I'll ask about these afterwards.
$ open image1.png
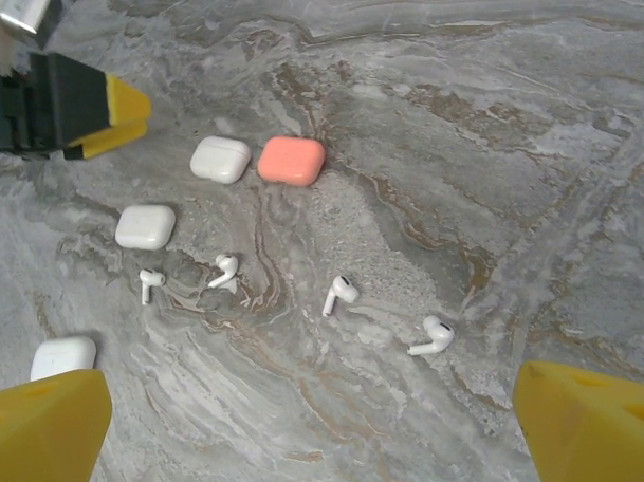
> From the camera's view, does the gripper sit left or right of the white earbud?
left
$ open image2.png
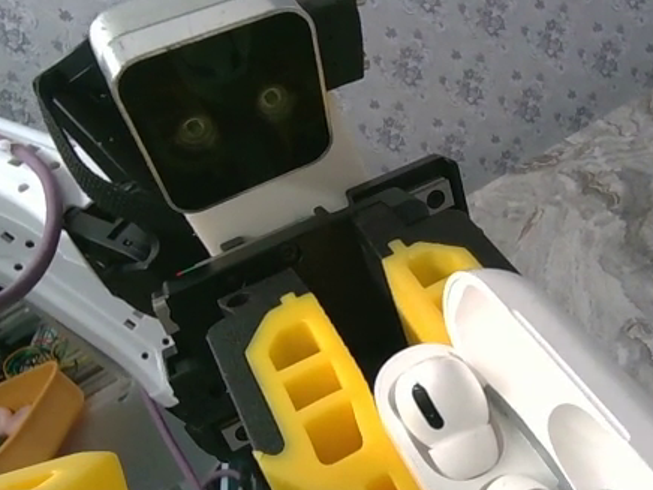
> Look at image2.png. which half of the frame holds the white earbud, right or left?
right
